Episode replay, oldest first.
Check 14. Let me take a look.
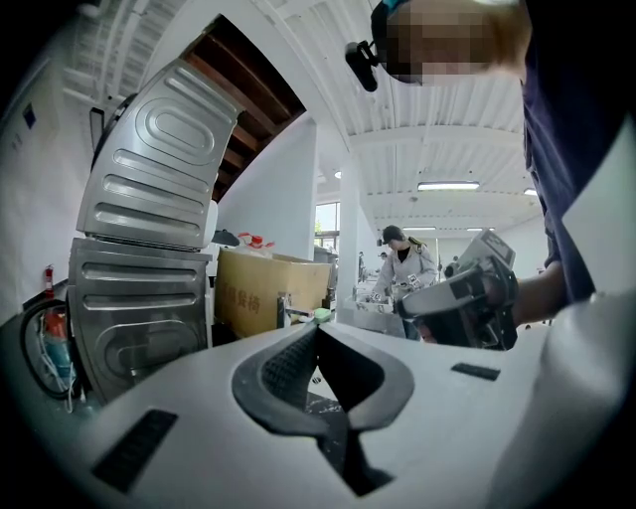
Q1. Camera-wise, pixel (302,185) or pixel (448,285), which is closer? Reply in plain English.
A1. Looking at pixel (302,185) and pixel (448,285), what sits nearer the lens is pixel (448,285).

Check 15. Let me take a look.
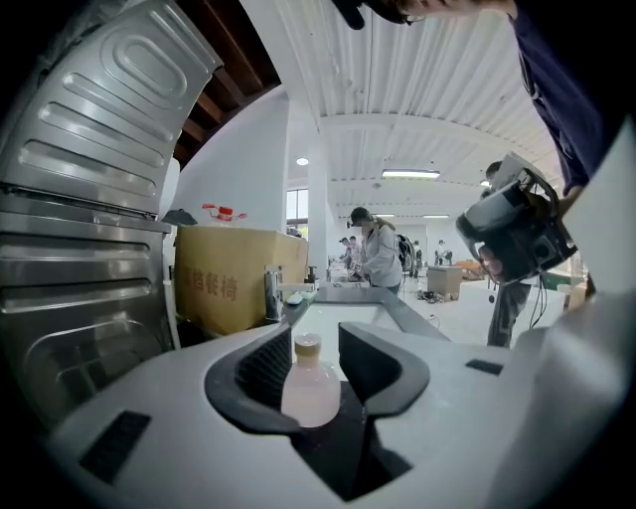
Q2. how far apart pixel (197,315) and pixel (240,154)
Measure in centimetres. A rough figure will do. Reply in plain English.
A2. Between pixel (197,315) and pixel (240,154), the distance is 140 centimetres.

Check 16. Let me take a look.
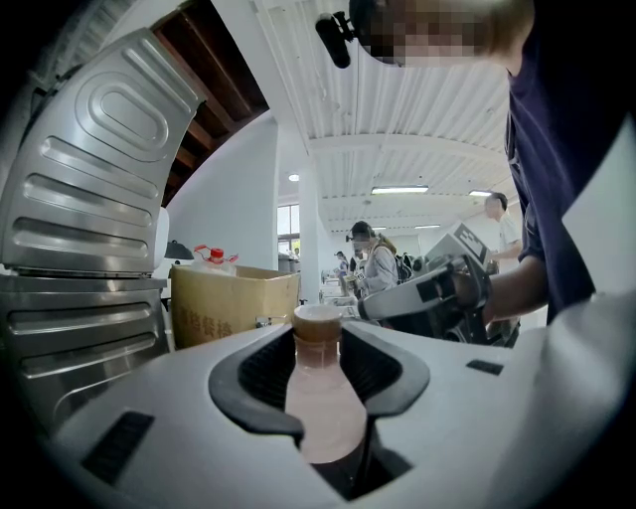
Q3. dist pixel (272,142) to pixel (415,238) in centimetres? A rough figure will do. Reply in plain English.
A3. The estimated distance from pixel (415,238) to pixel (272,142) is 539 centimetres.

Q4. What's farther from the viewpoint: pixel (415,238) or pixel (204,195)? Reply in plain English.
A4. Of pixel (415,238) and pixel (204,195), the camera is farther from pixel (415,238).

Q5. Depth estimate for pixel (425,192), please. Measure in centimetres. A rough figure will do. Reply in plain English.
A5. From where the picture was taken, pixel (425,192) is about 337 centimetres away.

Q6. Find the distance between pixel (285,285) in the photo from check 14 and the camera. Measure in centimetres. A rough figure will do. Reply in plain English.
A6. The range from the camera to pixel (285,285) in the photo from check 14 is 63 centimetres.

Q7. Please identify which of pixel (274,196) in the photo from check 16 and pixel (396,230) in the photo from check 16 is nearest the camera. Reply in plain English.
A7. Of the two, pixel (274,196) in the photo from check 16 and pixel (396,230) in the photo from check 16, the one nearest the camera is pixel (274,196) in the photo from check 16.

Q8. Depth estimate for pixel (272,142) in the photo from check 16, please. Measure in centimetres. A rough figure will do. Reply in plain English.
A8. From the lens, pixel (272,142) in the photo from check 16 is about 125 centimetres away.

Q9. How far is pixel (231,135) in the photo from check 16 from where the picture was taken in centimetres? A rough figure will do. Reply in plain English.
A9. The distance from the camera to pixel (231,135) in the photo from check 16 is 117 centimetres.

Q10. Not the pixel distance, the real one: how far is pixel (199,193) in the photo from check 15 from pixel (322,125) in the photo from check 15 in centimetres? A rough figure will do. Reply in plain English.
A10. distance from pixel (199,193) in the photo from check 15 to pixel (322,125) in the photo from check 15 is roughly 176 centimetres

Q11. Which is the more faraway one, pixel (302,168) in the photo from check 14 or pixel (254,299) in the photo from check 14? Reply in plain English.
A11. Comparing how far pixel (302,168) in the photo from check 14 and pixel (254,299) in the photo from check 14 are from the camera, the farther is pixel (302,168) in the photo from check 14.

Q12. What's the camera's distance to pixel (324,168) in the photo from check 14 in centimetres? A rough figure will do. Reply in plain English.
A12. The depth of pixel (324,168) in the photo from check 14 is 266 centimetres.

